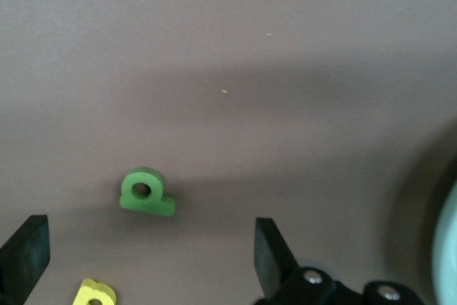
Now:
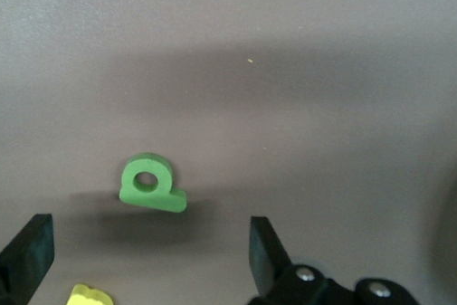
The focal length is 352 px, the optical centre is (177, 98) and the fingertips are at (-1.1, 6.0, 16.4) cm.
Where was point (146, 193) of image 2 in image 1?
[141, 200]
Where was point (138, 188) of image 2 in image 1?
[135, 196]
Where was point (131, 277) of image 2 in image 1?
[131, 271]
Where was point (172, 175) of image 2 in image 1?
[163, 185]
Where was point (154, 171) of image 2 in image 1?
[147, 182]
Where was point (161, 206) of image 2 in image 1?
[154, 211]
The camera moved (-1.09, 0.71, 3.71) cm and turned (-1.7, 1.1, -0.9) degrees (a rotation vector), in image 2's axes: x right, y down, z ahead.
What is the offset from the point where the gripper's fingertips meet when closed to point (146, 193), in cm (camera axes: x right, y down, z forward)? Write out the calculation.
In image 1: (141, 200)
Lens distortion: small
Corrected for the turn = (141, 200) rotated by (1.7, -1.1, 0.9) degrees = (133, 188)
Disparity in x = 133 − 146 = -13 px
Pixels from centre = 133 − 177 = -44 px
Depth = (focal length × move right − pixels from centre × move ahead) ÷ disparity = (352 × (-1.09) − (-44) × 3.71) ÷ (-13) = (-383.68 − (-163.24)) ÷ (-13) = -220.44 ÷ (-13) = 17.0 cm
Right of the camera = (x − centre x) × depth ÷ focal length = (146 − 177) × 17.0 ÷ 352 = -1.5 cm
Down from the camera = (y − centre y) × depth ÷ focal length = (193 − 98) × 17.0 ÷ 352 = 4.6 cm
Offset = (right, down, depth) − fingertips = (-1.5, 4.6, 17.0) − (-1.1, 6.0, 16.4) = (-0.4, -1.4, 0.6) cm
Between the fingers? maybe
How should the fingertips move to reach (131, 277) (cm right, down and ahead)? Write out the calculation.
In image 1: (131, 271)
Lens distortion: small
Corrected for the turn = (131, 271) rotated by (1.7, -1.1, 0.9) degrees = (122, 258)
Disparity in y = 258 − 277 = -19 px
Pixels from centre = 258 − 98 = 160 px
Depth = (focal length × move down − pixels from centre × move ahead) ÷ disparity = (352 × 0.71 − 160 × 3.71) ÷ (-19) = (249.92 − 593.6) ÷ (-19) = -343.68 ÷ (-19) = 18.1 cm
Right of the camera = (x − centre x) × depth ÷ focal length = (131 − 177) × 18.1 ÷ 352 = -2.4 cm
Down from the camera = (y − centre y) × depth ÷ focal length = (277 − 98) × 18.1 ÷ 352 = 9.2 cm
Offset = (right, down, depth) − fingertips = (-2.4, 9.2, 18.1) − (-1.1, 6.0, 16.4) = (-1.3, 3.2, 1.7) cm
Between the fingers? no
